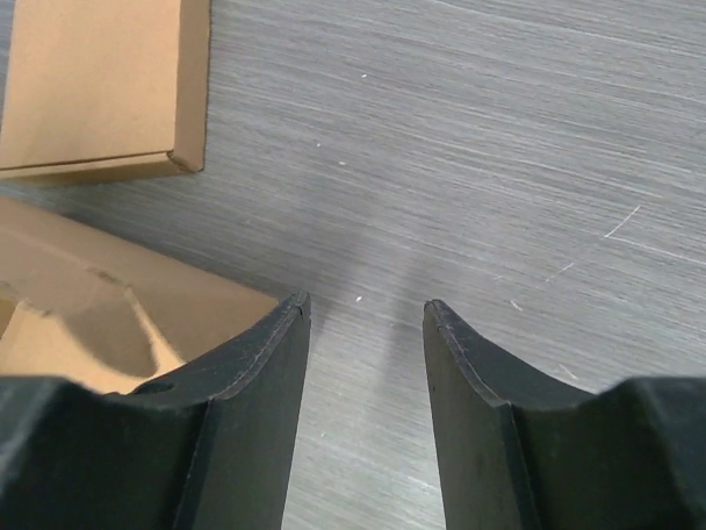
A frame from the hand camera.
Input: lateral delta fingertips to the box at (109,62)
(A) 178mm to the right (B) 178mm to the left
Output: B
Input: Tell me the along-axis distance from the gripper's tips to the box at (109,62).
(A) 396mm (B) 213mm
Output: B
